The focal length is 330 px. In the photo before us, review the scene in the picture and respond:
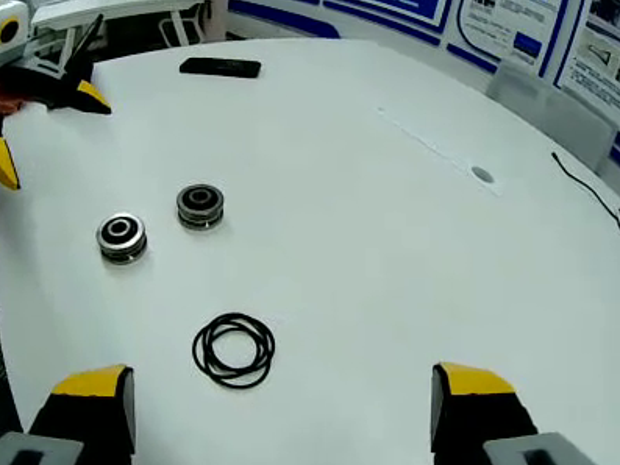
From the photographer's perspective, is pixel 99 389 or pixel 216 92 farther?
pixel 216 92

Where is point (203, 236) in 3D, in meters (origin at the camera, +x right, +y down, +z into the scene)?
(-0.090, 0.004, 0.272)

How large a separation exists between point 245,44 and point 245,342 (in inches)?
30.90

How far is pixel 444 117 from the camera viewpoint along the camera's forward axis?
61.4 cm

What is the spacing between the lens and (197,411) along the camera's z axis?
0.171 m

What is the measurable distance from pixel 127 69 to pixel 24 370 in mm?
596

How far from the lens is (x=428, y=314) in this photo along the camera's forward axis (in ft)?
0.849

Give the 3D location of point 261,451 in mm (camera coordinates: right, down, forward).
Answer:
(-25, 128, 161)

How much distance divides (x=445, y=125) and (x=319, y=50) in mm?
437

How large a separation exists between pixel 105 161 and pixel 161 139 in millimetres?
77

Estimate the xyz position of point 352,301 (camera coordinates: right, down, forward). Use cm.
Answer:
(3.3, 5.4, 25.5)

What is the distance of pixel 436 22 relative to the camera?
1.792m

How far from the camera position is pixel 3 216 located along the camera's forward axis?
225mm

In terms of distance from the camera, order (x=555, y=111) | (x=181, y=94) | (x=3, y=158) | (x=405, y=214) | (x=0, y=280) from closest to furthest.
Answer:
(x=3, y=158)
(x=0, y=280)
(x=405, y=214)
(x=181, y=94)
(x=555, y=111)

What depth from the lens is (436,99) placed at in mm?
697

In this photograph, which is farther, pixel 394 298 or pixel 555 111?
pixel 555 111

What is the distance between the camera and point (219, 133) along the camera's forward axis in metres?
0.397

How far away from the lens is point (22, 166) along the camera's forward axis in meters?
0.280

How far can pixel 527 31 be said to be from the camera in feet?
4.554

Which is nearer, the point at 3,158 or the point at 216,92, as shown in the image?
the point at 3,158

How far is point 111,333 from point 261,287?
116 millimetres

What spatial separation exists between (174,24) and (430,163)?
1879mm

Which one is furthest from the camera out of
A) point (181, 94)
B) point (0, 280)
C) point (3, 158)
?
point (181, 94)
